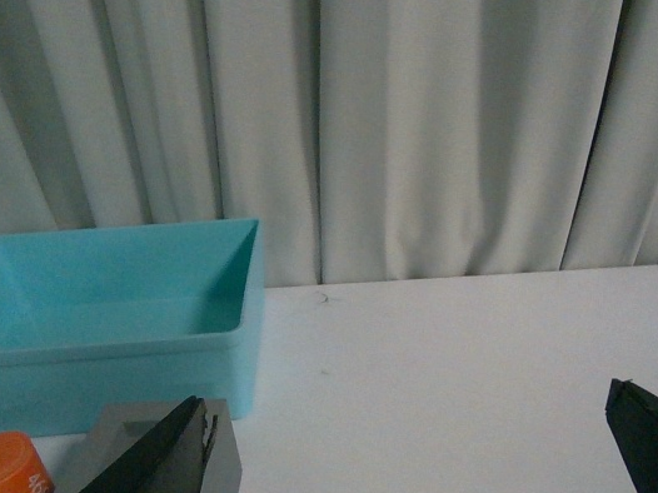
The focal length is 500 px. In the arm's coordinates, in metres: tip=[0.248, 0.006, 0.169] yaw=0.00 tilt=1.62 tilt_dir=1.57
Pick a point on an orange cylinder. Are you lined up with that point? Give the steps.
Orange cylinder: at (0, 479)
Where the gripper would land if lowered vertically: below the image
Offset right in the image ≈ -0.235 m
Offset up in the image ≈ 0.141 m
Image right, in the arm's axes = (cos(yaw), sin(yaw)) = (cos(0.00), sin(0.00)) = (1.000, 0.000)
Image up, in the arm's axes = (-sin(yaw), cos(yaw)) = (0.000, 1.000)
Move = offset right · image right + offset up · image up = -0.235 · (1.000, 0.000) + 0.141 · (0.000, 1.000) = (-0.235, 0.141) m
New position = tip + move = (0.248, 0.006) + (-0.235, 0.141) = (0.013, 0.147) m
Length of the move = √((-0.235)² + 0.141²) = 0.274 m
Lined up (within 0.02 m)? 0.274 ≥ 0.02, so no
